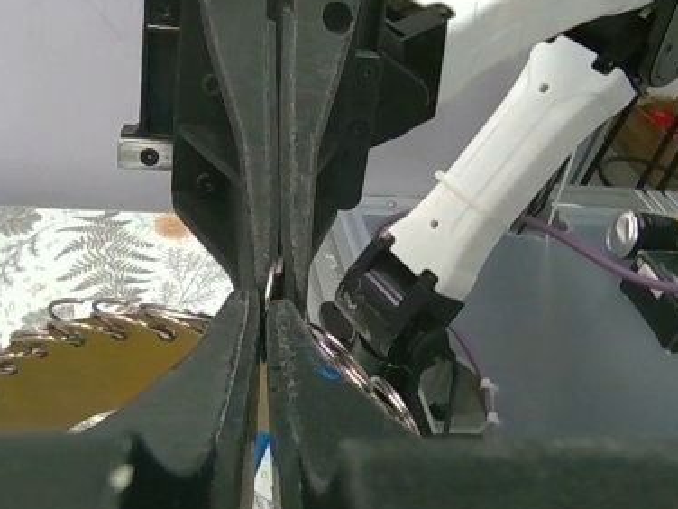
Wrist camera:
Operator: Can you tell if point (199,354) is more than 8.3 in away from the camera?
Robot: No
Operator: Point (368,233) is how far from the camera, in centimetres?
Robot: 80.3 cm.
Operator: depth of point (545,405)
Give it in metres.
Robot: About 0.668 m from the camera.
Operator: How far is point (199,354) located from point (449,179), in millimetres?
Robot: Around 436 mm, point to point.
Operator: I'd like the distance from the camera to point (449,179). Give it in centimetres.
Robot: I'd estimate 52.3 cm.
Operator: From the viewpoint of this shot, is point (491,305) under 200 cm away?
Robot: Yes
